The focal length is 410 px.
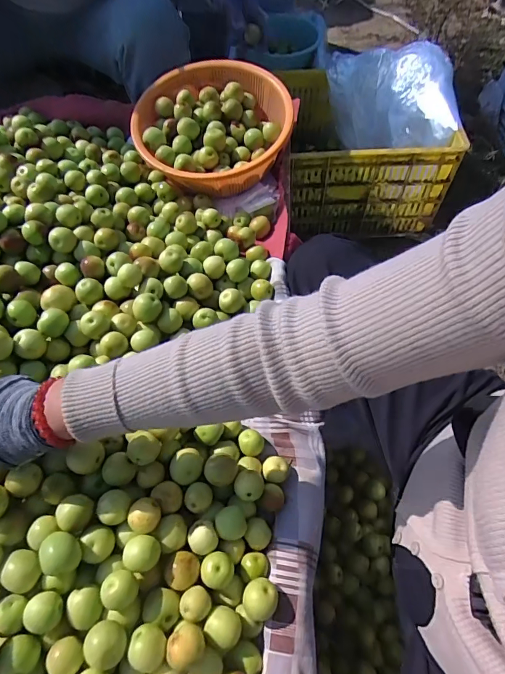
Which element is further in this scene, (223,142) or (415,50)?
(415,50)

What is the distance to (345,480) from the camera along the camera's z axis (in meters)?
0.73

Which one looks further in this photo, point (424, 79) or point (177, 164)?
point (424, 79)

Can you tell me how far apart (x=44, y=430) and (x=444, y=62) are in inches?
48.12

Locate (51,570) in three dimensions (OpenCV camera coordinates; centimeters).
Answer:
(-18.0, 20.9, 36.8)

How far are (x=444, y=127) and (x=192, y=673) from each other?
1.14 meters

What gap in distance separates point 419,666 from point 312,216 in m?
0.96

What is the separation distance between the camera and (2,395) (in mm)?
371

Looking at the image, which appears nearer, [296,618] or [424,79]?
[296,618]

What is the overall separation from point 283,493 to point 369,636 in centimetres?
33.0

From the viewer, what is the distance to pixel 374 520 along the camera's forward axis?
0.68m

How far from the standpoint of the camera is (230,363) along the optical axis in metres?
0.31

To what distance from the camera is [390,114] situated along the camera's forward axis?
3.352 ft

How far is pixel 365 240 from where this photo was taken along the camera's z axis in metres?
1.15

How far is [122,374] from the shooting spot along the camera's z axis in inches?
13.35

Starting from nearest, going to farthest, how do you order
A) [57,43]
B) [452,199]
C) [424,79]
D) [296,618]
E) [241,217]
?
[296,618], [241,217], [424,79], [57,43], [452,199]

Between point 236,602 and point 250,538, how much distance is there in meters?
0.06

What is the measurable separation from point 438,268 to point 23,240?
0.54m

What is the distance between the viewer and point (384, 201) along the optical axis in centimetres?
105.7

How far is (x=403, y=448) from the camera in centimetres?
49.4

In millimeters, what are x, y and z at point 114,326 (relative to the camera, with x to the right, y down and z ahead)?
(-169, -13, 505)

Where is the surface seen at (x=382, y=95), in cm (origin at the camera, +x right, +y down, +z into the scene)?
(34.6, -64.2, 108.4)

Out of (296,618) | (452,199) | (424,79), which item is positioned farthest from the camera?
(452,199)
